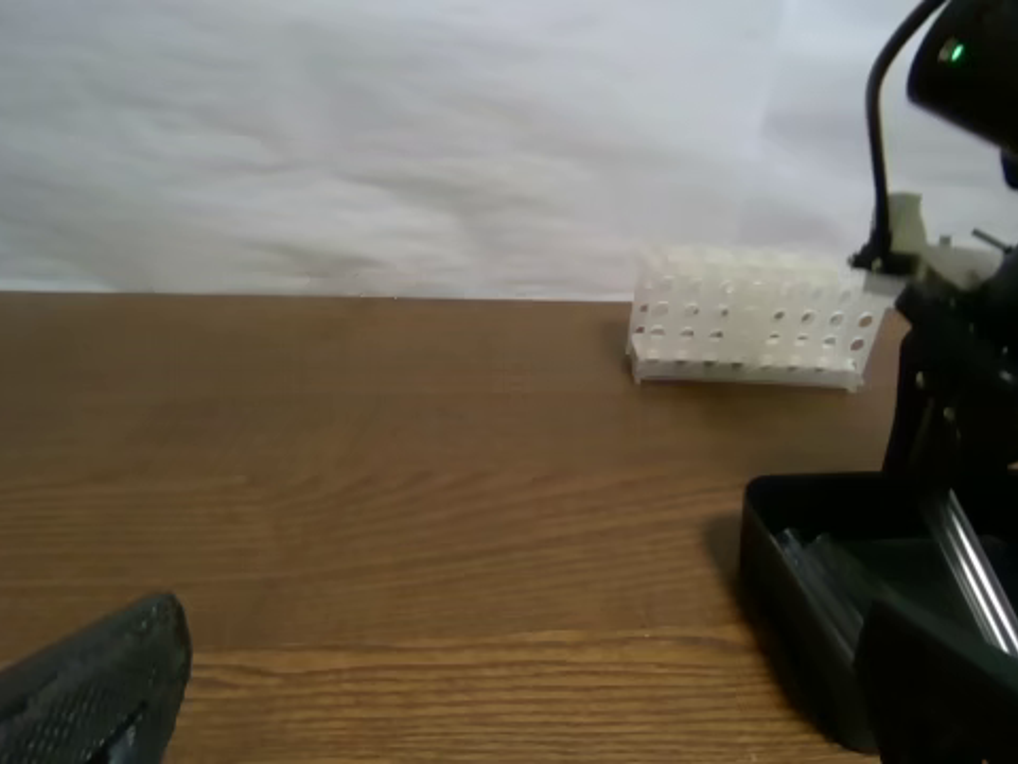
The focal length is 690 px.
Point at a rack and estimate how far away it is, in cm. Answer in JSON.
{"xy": [758, 319], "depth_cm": 50.0}
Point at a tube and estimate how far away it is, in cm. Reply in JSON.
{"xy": [983, 578], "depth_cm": 31.4}
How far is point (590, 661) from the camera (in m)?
0.307
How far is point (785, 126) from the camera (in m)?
0.592
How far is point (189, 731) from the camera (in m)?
0.267
